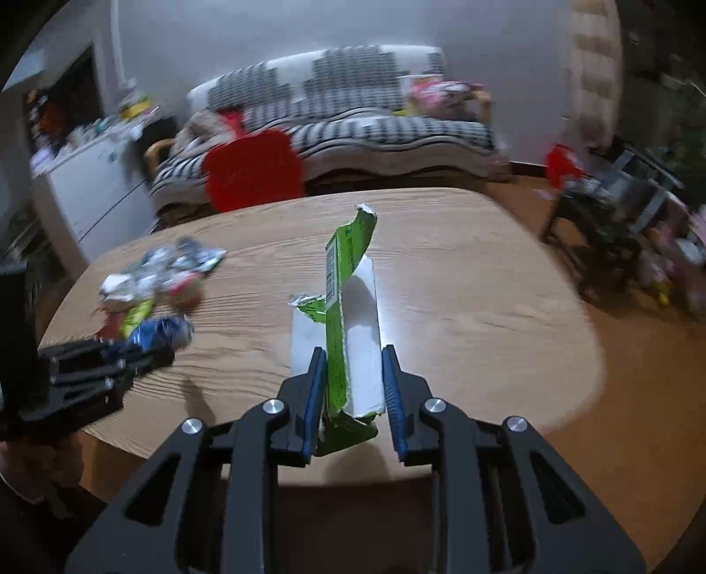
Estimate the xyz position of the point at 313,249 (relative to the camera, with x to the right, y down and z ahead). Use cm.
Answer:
(-6.4, -6.5, 42.4)

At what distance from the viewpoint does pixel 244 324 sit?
0.324m

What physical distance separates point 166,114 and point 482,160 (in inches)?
81.96

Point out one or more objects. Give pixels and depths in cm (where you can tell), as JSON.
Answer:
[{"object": "blue wrapper", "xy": [155, 336], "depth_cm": 16.4}, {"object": "oval wooden table", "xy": [441, 274], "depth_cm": 35.5}, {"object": "red chair", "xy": [254, 170], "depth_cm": 81.6}, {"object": "dark stand", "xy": [618, 221]}, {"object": "striped sofa", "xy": [353, 111], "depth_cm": 123.7}, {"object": "white cabinet", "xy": [88, 194]}]

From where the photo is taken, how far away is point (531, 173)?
1679 mm

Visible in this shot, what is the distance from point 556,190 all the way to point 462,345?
2.040 m

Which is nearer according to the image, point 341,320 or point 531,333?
point 341,320

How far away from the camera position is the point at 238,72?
112.1cm

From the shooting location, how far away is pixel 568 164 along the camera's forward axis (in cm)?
140.0

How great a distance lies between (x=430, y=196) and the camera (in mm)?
523

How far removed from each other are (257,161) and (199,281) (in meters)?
0.624

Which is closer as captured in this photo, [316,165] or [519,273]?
[519,273]

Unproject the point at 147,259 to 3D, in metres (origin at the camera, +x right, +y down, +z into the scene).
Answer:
(-0.366, -0.053, 0.375)

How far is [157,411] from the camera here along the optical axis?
0.770ft

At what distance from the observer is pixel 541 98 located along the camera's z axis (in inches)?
48.83

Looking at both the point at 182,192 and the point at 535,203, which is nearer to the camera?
the point at 182,192

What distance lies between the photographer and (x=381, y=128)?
37.31 inches

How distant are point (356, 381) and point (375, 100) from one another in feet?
5.129
